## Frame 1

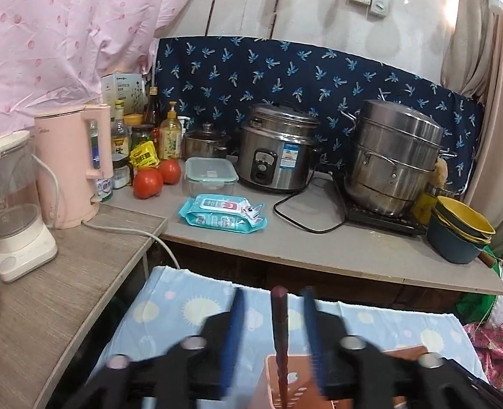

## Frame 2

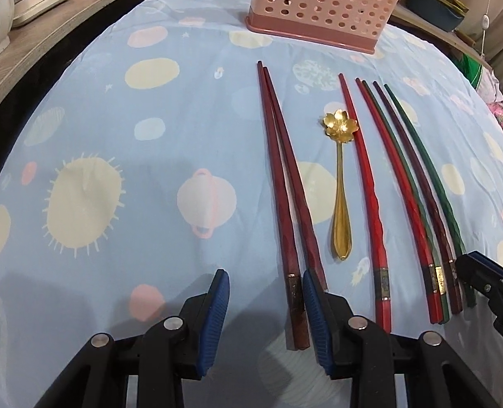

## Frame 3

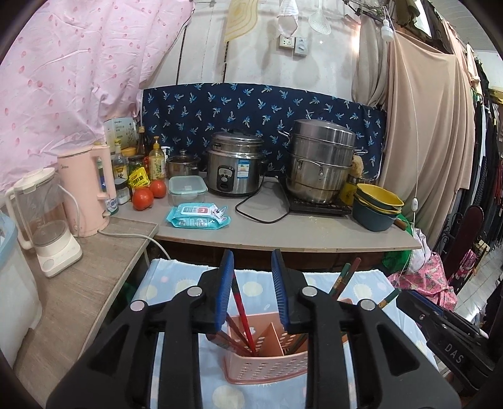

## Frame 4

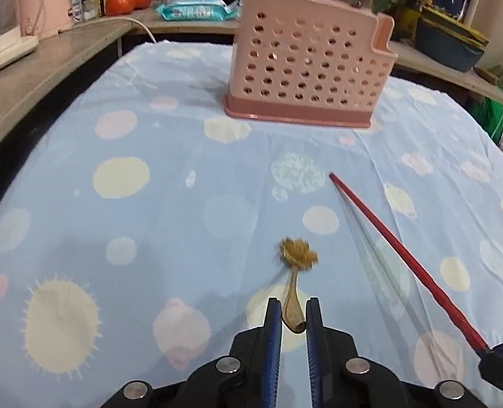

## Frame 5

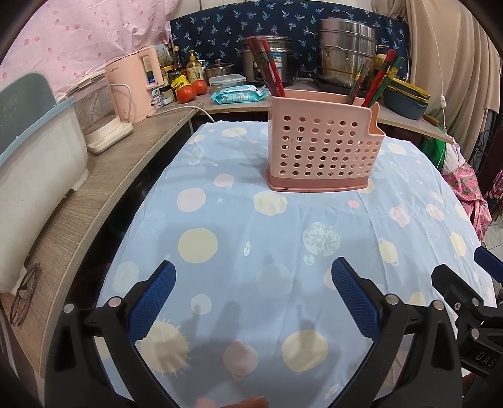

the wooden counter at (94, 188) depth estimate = 10.8 inches
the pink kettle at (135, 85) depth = 17.4 inches
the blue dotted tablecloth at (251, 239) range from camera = 9.6 inches
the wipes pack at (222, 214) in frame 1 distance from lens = 23.0 inches
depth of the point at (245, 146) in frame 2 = 6.7 inches
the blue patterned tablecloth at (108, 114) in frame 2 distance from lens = 6.8 inches
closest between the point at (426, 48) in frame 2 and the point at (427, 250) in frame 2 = the point at (427, 250) in frame 2
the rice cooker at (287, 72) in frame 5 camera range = 29.1 inches
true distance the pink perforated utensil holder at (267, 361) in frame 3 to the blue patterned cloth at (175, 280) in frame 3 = 12.3 inches
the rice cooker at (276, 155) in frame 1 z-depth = 29.6 inches
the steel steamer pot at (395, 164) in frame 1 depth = 24.4 inches
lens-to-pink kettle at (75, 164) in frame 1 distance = 16.9 inches
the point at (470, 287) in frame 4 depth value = 8.0 inches
